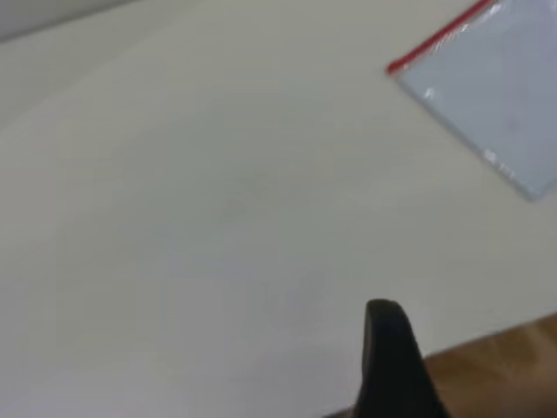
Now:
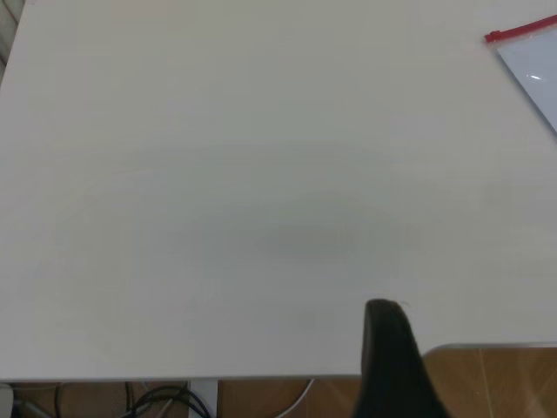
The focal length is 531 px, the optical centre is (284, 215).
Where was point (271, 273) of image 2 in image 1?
[267, 342]
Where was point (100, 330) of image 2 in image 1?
out of view
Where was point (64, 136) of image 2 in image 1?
[50, 273]
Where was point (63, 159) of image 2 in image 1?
[56, 295]
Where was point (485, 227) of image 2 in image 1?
[430, 246]
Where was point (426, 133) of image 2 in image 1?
[360, 174]
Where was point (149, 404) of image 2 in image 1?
out of view
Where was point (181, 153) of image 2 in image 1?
[157, 257]
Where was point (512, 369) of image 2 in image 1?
hidden
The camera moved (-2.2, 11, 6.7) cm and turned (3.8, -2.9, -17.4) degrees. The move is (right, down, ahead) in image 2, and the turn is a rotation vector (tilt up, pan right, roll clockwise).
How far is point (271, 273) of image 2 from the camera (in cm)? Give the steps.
Same point in image 1: (267, 342)
Lens distortion: small
Without the rotation = (267, 342) rotated by (-3.8, 2.9, 17.4) degrees = (250, 372)
Shift in y = 372 − 273 = 99 px
Pixels from centre = 372 − 215 = 157 px
Depth = (focal length × move down − pixels from centre × move ahead) / shift = (531 × 11 − 157 × 6.7) / 99 = (5841 − 1051.9) / 99 = 4789.1 / 99 = 48.4 cm
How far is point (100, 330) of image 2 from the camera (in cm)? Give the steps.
Same point in image 1: out of view, so can't triangulate
Depth ≈ 45.9 cm
